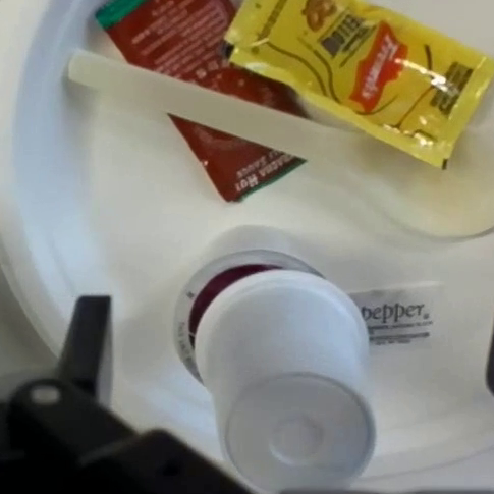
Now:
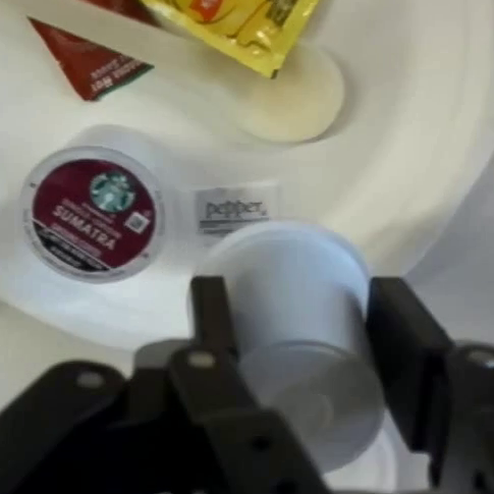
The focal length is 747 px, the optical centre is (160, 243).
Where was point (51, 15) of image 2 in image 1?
[196, 113]
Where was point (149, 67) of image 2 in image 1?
[300, 163]
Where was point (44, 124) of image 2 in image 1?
[181, 228]
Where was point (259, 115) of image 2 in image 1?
[422, 209]
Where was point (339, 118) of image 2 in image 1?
out of view
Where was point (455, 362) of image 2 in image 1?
on the gripper
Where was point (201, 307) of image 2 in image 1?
on the gripper
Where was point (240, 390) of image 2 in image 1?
on the gripper
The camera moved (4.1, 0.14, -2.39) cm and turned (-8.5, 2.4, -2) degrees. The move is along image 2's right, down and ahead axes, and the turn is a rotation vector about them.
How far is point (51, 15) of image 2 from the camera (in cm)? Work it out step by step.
Same point in image 1: (196, 113)
Lens distortion: small
Without the rotation = (196, 113) rotated by (8.5, -2.4, 2) degrees = (172, -4)
Shift in x = 172 - 51 = 121 px
Pixels from centre = 172 - 160 = 12 px
Depth = (focal length * move right - pixels from centre * move ahead) / shift = (747 * 4.1 - 12 * (-2.39)) / 121 = (3062.7 - (-28.68)) / 121 = 3091.38 / 121 = 25.5 cm
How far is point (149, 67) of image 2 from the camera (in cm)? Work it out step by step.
Same point in image 1: (300, 163)
Lens distortion: small
Without the rotation = (300, 163) rotated by (8.5, -2.4, 2) degrees = (276, 54)
Shift in x = 276 - 149 = 127 px
Pixels from centre = 276 - 160 = 116 px
Depth = (focal length * move right - pixels from centre * move ahead) / shift = (747 * 4.1 - 116 * (-2.39)) / 127 = (3062.7 - (-277.24)) / 127 = 3339.94 / 127 = 26.3 cm
